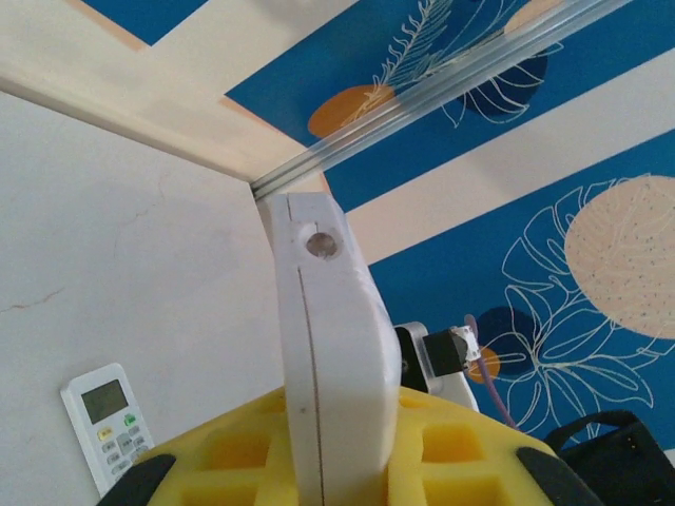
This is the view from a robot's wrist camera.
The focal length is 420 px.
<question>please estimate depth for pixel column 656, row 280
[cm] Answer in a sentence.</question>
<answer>Looking through the camera, pixel column 656, row 280 is about 60.0 centimetres away.</answer>
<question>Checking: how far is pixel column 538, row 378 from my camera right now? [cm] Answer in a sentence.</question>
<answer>The depth of pixel column 538, row 378 is 64.9 centimetres.</answer>
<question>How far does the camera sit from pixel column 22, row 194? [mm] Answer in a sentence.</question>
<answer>Relative to the camera, pixel column 22, row 194 sits at a depth of 386 millimetres.</answer>
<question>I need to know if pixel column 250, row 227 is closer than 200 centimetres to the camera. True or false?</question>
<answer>True.</answer>
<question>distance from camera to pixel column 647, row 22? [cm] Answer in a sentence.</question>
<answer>Pixel column 647, row 22 sits 62.9 centimetres from the camera.</answer>
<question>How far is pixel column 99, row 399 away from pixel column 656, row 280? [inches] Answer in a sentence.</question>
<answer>Pixel column 99, row 399 and pixel column 656, row 280 are 28.3 inches apart.</answer>
